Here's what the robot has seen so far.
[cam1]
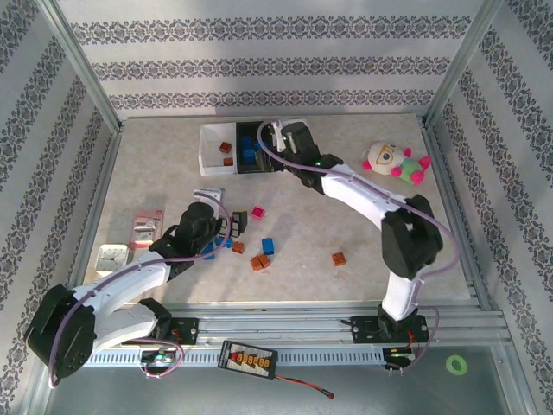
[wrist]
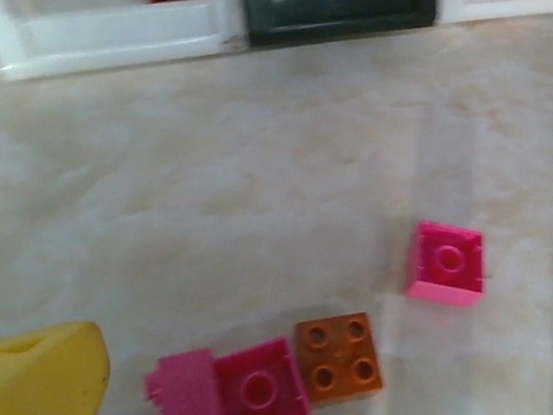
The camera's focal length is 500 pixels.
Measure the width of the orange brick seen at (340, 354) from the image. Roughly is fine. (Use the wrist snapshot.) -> ~3 cm
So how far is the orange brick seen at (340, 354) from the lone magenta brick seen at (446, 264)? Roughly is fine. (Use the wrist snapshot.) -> ~7 cm
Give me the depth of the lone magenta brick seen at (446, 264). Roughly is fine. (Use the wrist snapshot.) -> ~23 cm
